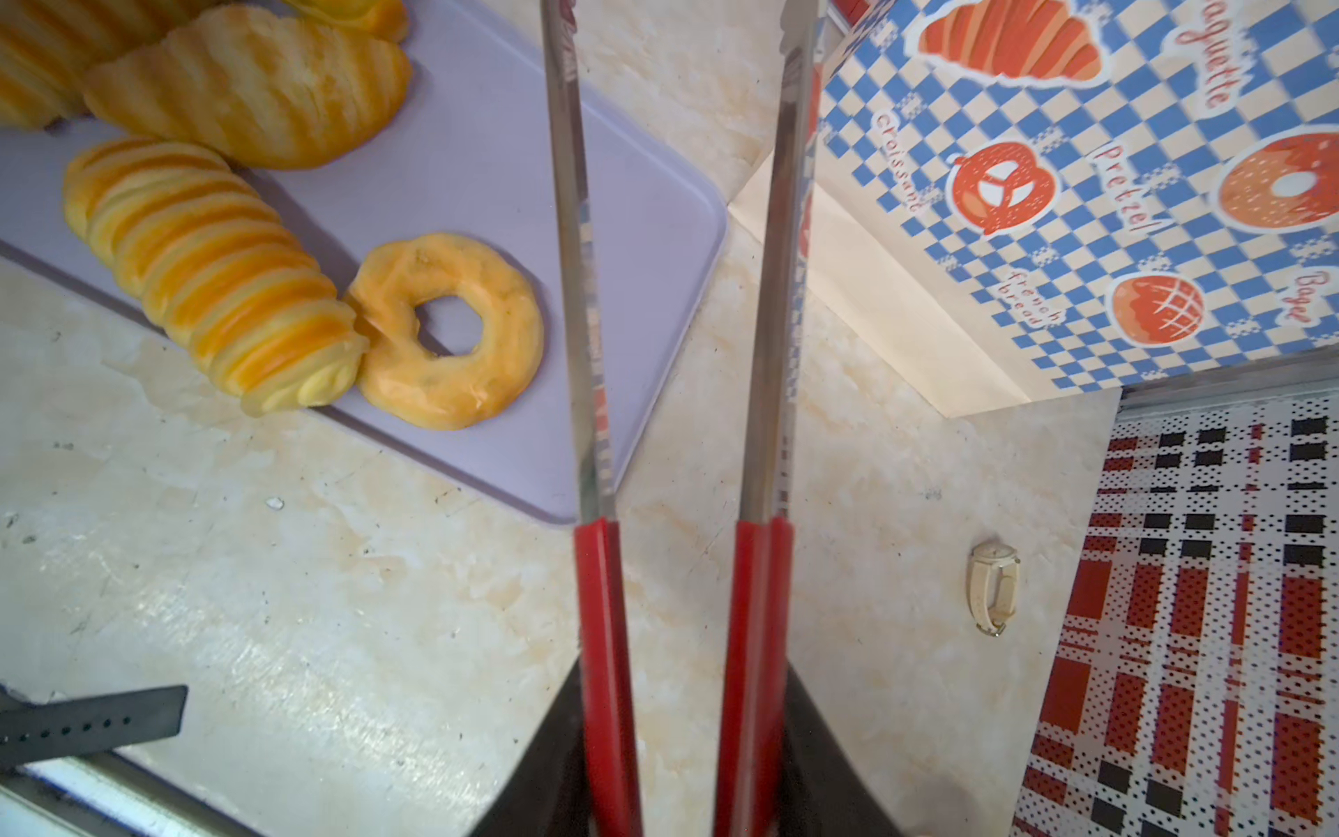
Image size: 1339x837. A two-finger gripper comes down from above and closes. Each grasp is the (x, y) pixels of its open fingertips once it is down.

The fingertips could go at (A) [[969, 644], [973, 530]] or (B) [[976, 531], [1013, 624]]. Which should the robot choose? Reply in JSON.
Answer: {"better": "B", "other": "slips"}

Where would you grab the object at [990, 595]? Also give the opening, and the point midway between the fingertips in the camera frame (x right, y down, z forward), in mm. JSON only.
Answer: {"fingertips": [[988, 534], [988, 647]], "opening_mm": 90, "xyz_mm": [274, 149, 414]}

